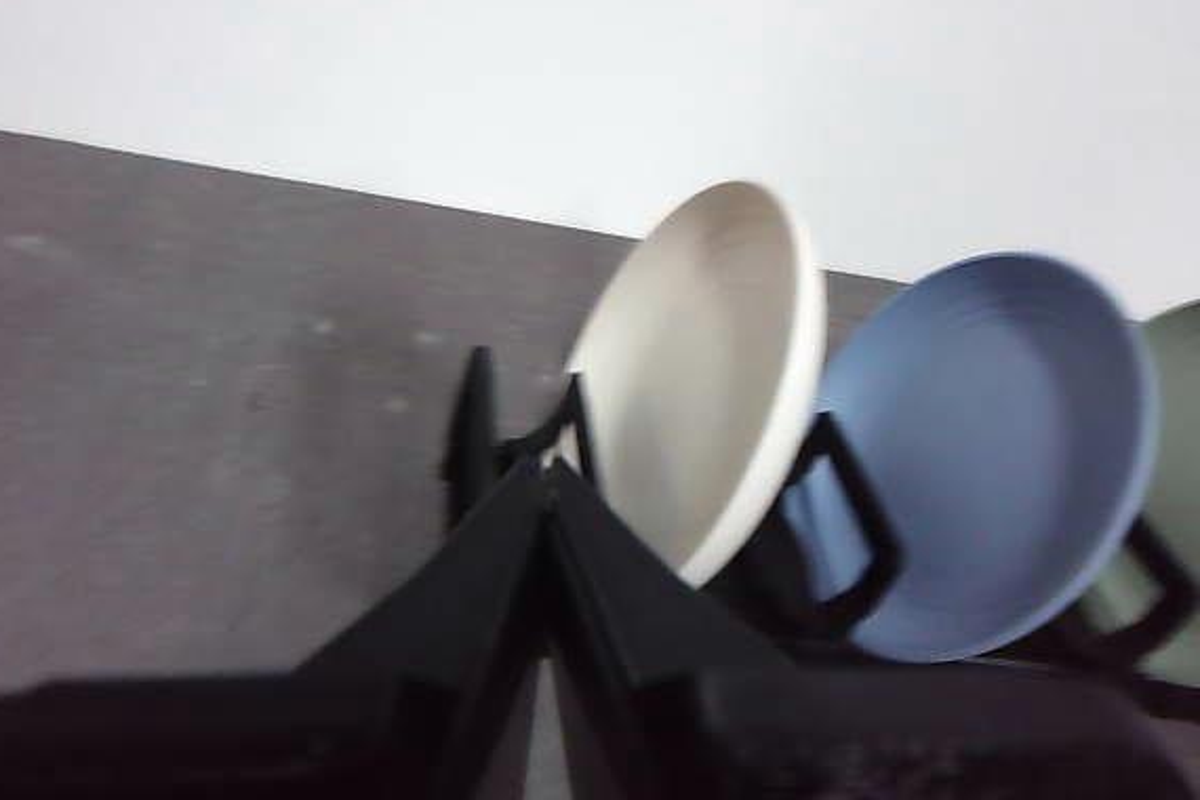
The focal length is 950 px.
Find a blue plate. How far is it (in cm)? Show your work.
Location: (992, 401)
Edges: (969, 262), (1020, 634)
Size in pixels = √((1020 - 969)² + (634 - 262)²) = 375 px
Actual size ≈ 18.1 cm
Distance = focal length · actual size / size in pixels = 950 · 18.1 / 375 = 45.9 cm
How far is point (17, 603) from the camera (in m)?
0.382
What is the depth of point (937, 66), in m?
0.734
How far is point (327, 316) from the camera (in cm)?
60.5
